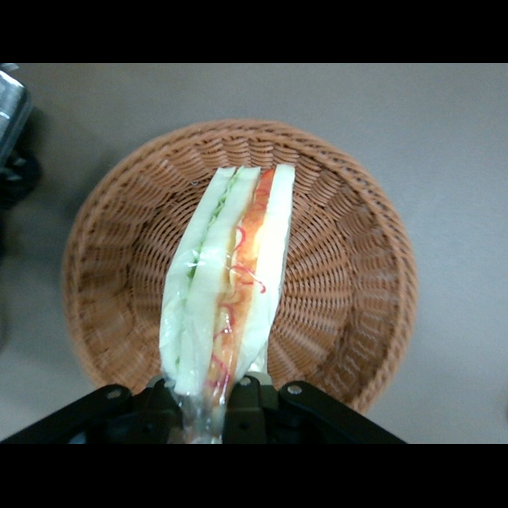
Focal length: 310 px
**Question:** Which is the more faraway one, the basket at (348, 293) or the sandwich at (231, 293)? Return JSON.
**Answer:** {"value": "basket"}

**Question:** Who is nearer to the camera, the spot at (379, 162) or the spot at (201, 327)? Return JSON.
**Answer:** {"value": "spot at (201, 327)"}

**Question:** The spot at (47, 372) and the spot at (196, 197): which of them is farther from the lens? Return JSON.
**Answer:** {"value": "spot at (47, 372)"}

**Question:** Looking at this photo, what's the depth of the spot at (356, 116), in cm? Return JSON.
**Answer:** {"value_cm": 27.9}

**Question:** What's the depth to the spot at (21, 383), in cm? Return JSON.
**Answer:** {"value_cm": 32.7}

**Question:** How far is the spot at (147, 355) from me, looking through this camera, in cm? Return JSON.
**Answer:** {"value_cm": 30.1}

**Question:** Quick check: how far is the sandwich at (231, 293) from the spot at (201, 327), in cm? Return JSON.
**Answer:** {"value_cm": 1.8}

